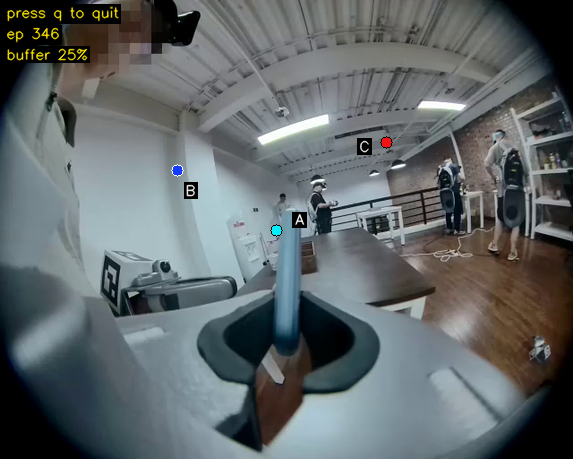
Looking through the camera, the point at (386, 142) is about 297 cm away.
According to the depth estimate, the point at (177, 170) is 121 cm from the camera.
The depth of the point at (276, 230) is 336 cm.
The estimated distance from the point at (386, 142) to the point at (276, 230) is 394 cm.
